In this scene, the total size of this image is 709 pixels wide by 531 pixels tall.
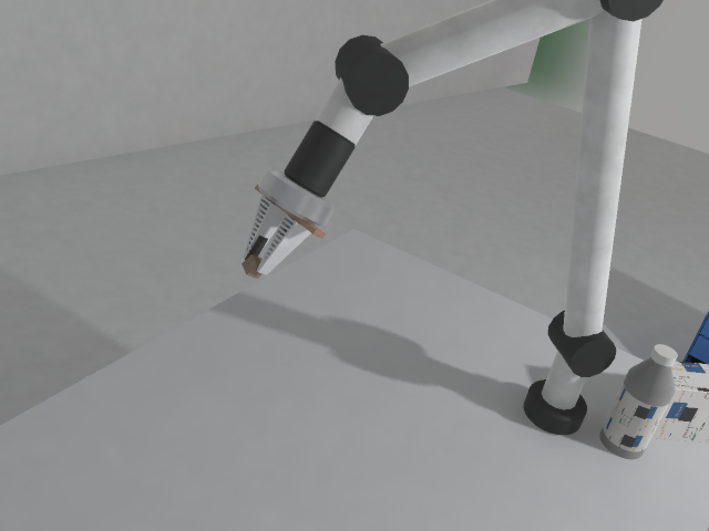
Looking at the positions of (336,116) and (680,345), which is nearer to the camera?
(336,116)

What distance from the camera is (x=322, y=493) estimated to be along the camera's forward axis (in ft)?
2.565

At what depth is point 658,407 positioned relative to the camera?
33.61 inches

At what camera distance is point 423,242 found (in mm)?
2868

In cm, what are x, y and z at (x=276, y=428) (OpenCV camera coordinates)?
(-10.0, 21.0, 86.1)

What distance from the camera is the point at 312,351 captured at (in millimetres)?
1007

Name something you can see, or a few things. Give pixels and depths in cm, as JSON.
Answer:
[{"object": "bottle", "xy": [640, 404], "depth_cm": 85.7}]

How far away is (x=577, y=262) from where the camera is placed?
0.800 metres

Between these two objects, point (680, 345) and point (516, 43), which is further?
point (680, 345)

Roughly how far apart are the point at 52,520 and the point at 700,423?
2.765 ft

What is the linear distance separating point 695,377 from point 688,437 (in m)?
0.093

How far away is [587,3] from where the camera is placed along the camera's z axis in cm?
62.6

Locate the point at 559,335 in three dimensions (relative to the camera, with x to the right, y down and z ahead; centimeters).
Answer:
(27.7, 9.5, 88.4)

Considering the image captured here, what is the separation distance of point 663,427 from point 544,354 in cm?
21.6

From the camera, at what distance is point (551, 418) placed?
910 mm

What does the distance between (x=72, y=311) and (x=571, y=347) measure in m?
1.715

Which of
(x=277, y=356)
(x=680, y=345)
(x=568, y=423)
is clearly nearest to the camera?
(x=568, y=423)

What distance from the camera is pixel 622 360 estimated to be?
3.625 ft
